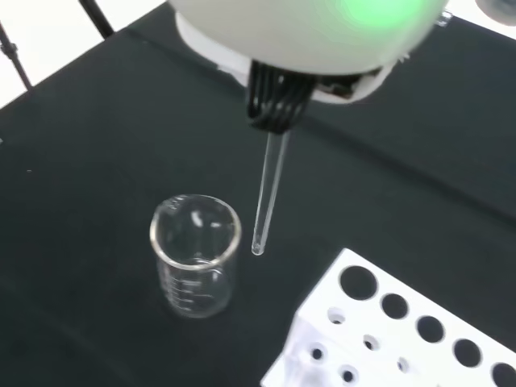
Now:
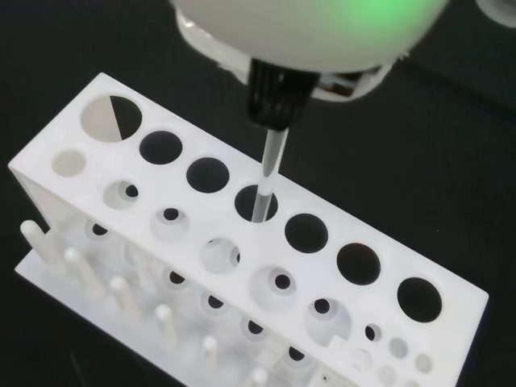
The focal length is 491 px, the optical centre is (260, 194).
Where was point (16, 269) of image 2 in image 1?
[261, 382]
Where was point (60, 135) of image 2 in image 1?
[328, 293]
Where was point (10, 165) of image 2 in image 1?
[299, 314]
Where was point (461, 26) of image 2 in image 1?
out of view
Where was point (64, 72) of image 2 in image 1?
[278, 229]
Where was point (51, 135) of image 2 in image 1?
[323, 294]
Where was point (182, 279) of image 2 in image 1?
out of view
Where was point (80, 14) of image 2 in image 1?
[284, 185]
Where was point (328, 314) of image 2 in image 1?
out of view
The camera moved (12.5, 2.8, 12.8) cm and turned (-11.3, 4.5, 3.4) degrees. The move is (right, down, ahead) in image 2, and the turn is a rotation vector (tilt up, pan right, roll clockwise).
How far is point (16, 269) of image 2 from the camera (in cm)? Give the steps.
Match in image 1: (261, 382)
Lens distortion: small
Corrected for the turn = (261, 382) rotated by (11.3, -4.5, -3.4) degrees = (231, 279)
Disparity in x = 231 − 16 = 215 px
Pixels from centre = 231 − 260 = -29 px
Depth = (focal length × move right − pixels from centre × move ahead) / disparity = (491 × 12.5 − (-29) × 12.8) / 215 = (6137.5 − (-371.2)) / 215 = 6508.7 / 215 = 30.3 cm
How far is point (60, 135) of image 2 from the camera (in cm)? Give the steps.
Match in image 1: (328, 293)
Lens distortion: small
Corrected for the turn = (328, 293) rotated by (11.3, -4.5, -3.4) degrees = (291, 192)
Disparity in x = 291 − 60 = 231 px
Pixels from centre = 291 − 260 = 31 px
Depth = (focal length × move right − pixels from centre × move ahead) / disparity = (491 × 12.5 − 31 × 12.8) / 231 = (6137.5 − 396.8) / 231 = 5740.7 / 231 = 24.9 cm
